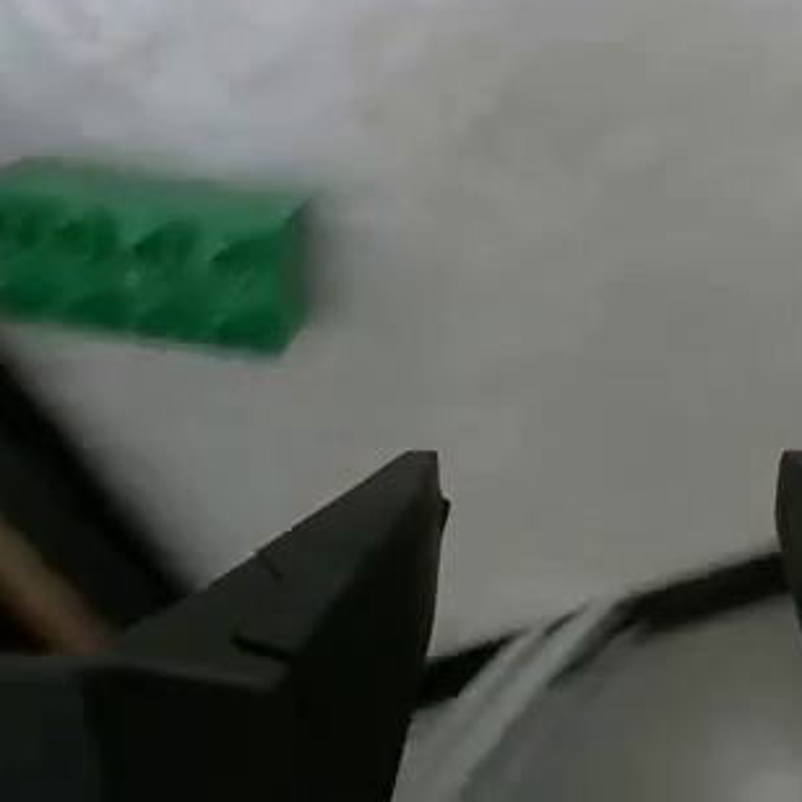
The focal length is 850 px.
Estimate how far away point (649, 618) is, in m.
0.24
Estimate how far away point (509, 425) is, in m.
0.21
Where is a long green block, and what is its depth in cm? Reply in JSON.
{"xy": [147, 256], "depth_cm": 17.5}
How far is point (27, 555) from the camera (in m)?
0.22
